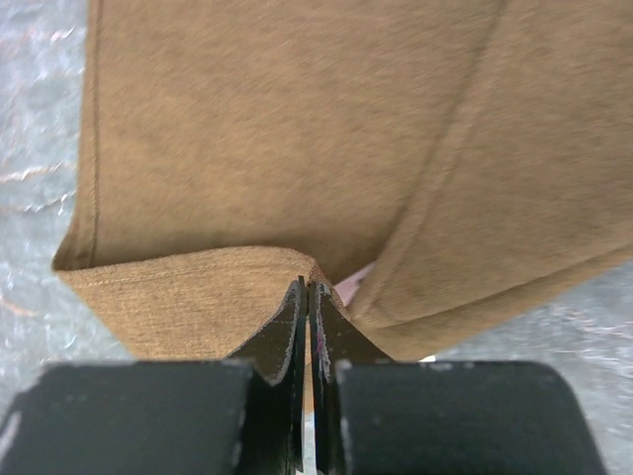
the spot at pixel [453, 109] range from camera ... 0.172 metres
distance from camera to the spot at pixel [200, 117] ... 0.205 metres
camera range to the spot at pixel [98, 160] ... 0.228 metres
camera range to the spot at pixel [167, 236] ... 0.224 metres
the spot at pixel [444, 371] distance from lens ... 0.033 metres
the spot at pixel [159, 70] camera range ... 0.206 metres
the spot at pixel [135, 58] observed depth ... 0.209 metres
